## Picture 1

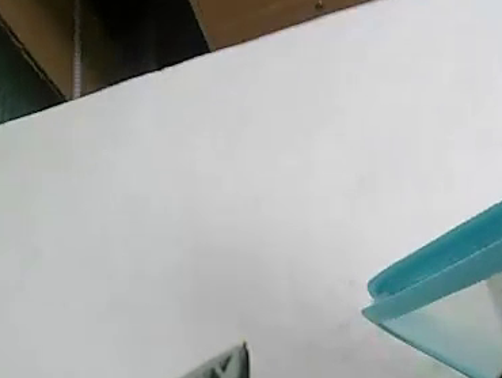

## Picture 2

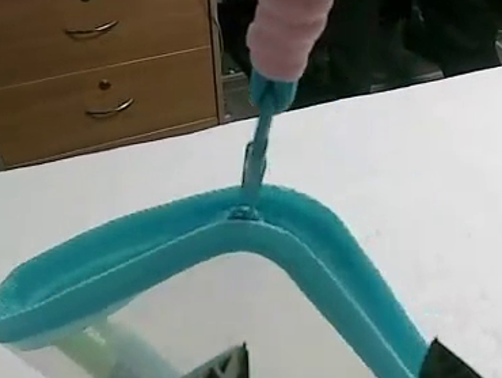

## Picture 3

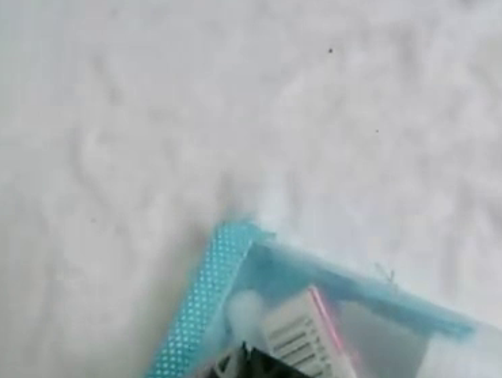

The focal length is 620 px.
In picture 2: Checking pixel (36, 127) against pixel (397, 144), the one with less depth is pixel (397, 144).
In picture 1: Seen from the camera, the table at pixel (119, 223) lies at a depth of 40 centimeters.
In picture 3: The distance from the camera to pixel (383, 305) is 15 centimeters.
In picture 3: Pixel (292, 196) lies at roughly 17 centimeters from the camera.
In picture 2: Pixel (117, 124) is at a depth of 135 centimeters.
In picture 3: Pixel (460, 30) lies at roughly 17 centimeters from the camera.
